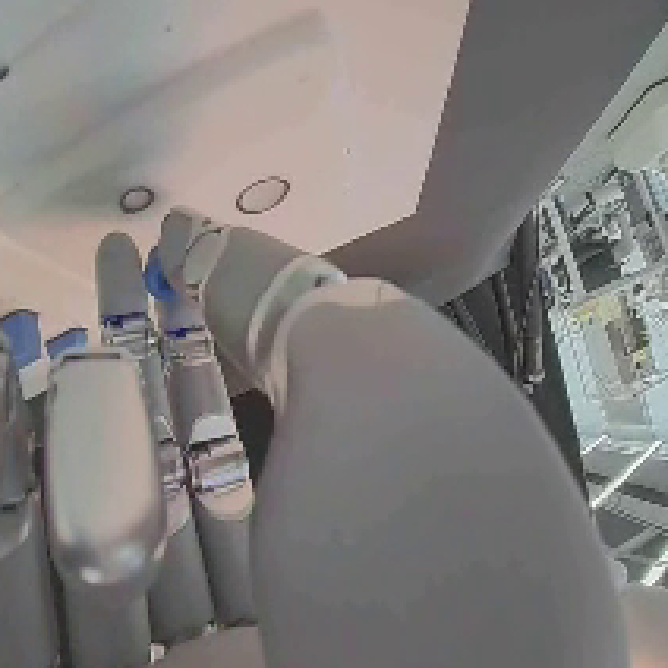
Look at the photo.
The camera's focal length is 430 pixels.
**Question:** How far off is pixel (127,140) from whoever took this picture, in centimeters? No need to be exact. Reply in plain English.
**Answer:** Pixel (127,140) is at a depth of 11cm.

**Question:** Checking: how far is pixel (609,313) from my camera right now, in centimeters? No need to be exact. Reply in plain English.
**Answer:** Pixel (609,313) lies at roughly 261cm from the camera.

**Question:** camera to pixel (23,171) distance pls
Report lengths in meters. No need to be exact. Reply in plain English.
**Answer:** The estimated depth of pixel (23,171) from the camera is 0.10m.

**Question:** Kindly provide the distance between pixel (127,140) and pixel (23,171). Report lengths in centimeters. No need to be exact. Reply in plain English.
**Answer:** A string stretched from pixel (127,140) to pixel (23,171) would measure 3cm.

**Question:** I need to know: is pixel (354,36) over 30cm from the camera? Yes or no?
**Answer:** No.

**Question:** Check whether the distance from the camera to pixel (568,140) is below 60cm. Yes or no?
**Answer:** Yes.

